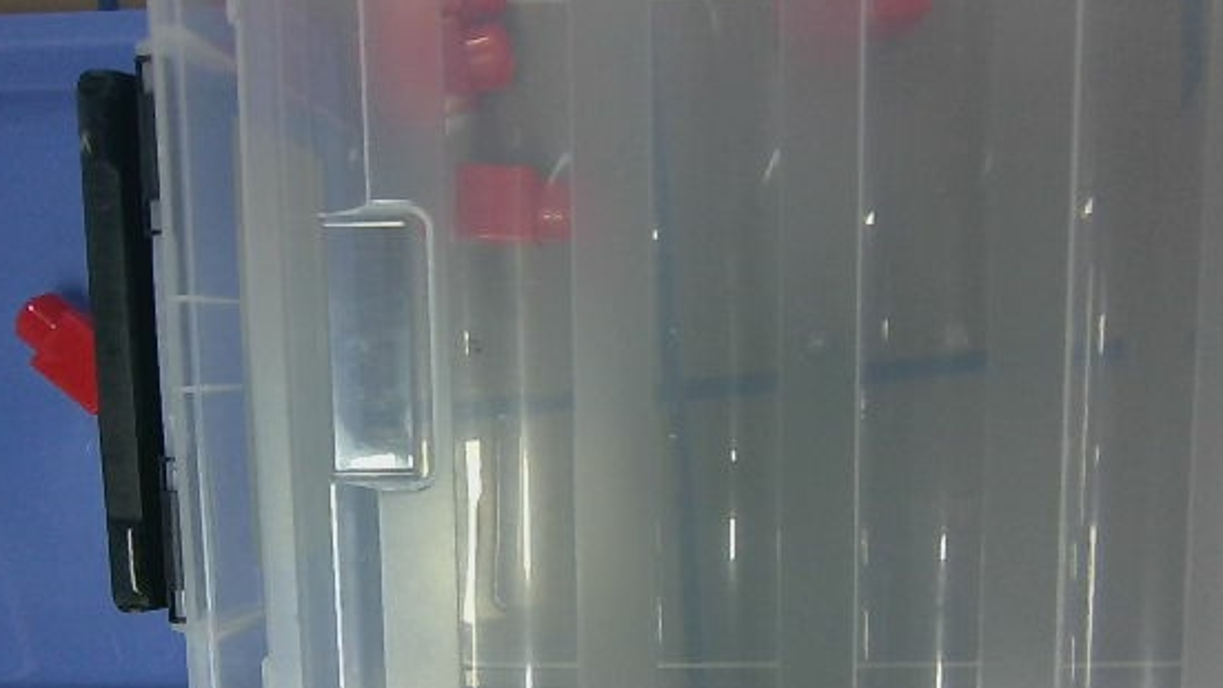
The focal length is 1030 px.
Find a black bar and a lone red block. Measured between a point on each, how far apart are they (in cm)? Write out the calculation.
Black bar: pixel (118, 340), depth: about 32.7 cm
Lone red block: pixel (63, 345), depth: about 44.6 cm
Gap in the image plane: about 7.9 cm
Depth gap = 44.6 - 32.7 = 11.9 cm
Straight-line distance = sqrt(gap in the image plane^2 + depth gap^2) = sqrt(7.9^2 + 11.9^2) = 14.3 cm
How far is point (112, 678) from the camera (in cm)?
49.3
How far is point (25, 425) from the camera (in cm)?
48.2
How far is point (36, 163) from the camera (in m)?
0.467
